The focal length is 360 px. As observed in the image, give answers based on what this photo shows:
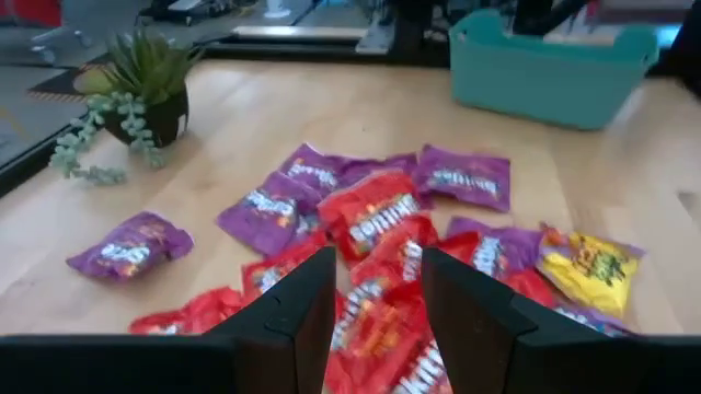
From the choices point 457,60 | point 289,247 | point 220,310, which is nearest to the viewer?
point 220,310

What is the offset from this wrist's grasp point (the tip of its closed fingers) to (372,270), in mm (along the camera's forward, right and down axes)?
(137, 3, 30)

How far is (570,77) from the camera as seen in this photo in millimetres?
356

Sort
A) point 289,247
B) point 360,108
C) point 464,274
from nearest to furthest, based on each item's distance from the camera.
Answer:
point 464,274, point 289,247, point 360,108

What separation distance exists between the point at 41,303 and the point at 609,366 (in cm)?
34.3

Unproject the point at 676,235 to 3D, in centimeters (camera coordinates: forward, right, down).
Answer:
(27.4, 25.2, 2.7)

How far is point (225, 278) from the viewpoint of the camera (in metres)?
0.27

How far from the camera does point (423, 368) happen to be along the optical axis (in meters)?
0.18

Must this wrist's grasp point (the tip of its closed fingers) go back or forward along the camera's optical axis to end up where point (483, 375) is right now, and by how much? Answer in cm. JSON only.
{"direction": "back", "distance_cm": 4.1}

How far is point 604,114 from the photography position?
0.36 meters

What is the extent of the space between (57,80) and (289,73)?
2.97 metres

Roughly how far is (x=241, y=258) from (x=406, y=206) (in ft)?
0.45

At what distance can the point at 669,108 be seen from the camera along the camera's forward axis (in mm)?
419

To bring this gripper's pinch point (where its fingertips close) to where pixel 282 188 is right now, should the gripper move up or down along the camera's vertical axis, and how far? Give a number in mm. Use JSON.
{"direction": "up", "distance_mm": 30}

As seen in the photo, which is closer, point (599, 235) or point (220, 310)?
point (220, 310)

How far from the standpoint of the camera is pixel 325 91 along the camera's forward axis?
19.88 inches

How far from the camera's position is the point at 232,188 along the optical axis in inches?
13.76

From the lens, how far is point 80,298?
260 millimetres

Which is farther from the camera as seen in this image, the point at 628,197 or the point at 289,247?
the point at 628,197

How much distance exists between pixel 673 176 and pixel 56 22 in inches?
156.36

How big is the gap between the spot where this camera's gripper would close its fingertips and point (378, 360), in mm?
103

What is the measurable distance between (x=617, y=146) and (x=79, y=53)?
12.520ft

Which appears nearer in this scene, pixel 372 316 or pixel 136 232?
pixel 372 316

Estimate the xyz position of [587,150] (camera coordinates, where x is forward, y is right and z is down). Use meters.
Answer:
(0.364, 0.243, -0.052)

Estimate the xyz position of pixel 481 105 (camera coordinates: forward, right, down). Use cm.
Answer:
(43.2, 15.7, -11.7)

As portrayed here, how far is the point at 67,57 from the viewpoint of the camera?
9.456 feet

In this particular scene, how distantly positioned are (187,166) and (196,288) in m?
0.17
